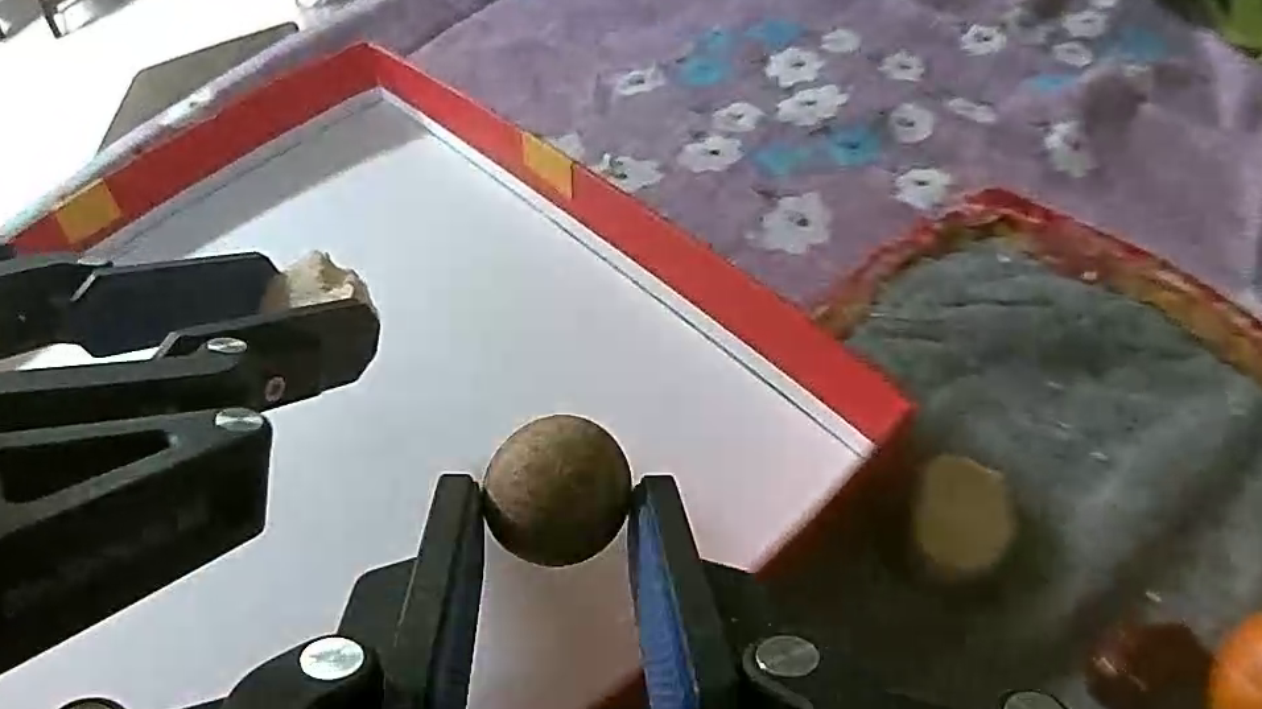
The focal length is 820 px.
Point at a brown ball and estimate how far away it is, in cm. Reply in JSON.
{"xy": [557, 491], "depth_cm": 12.0}
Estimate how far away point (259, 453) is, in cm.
10.7
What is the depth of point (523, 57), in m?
0.34
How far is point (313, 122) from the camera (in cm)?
32.3
